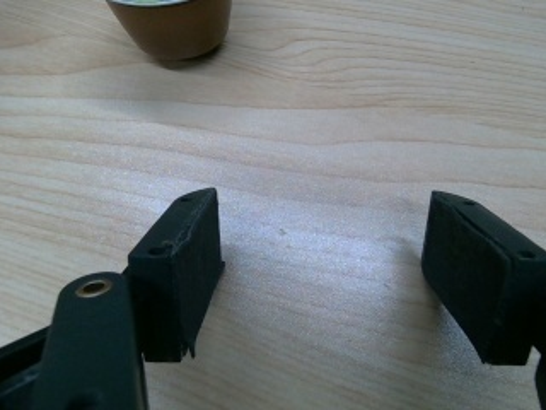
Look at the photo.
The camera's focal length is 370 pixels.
**Question:** whether the spot at pixel (314, 378) is farther from the viewer than the spot at pixel (33, 118)
**Answer:** No

**Question:** Do you think the spot at pixel (297, 361) or the spot at pixel (340, 154) is closer to the camera?
**Answer:** spot at pixel (297, 361)

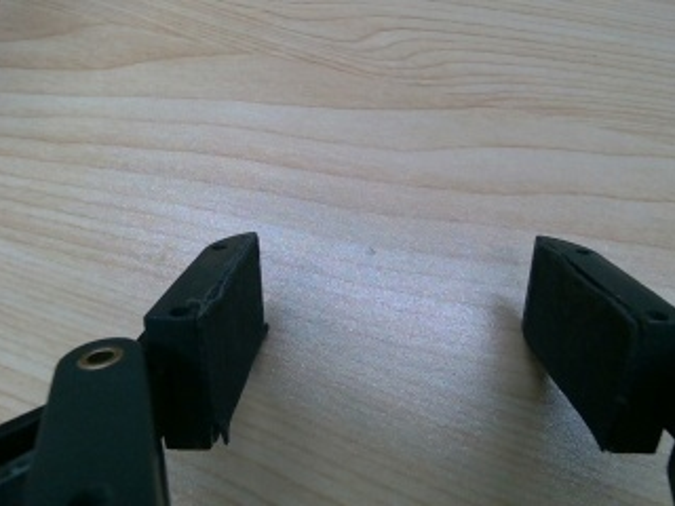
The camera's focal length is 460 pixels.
**Question:** whether the spot at pixel (477, 32) is farther from the viewer than the spot at pixel (507, 420)
**Answer:** Yes

**Question:** Do you think the spot at pixel (266, 129) or the spot at pixel (585, 372) is closer to the camera?
**Answer:** spot at pixel (585, 372)

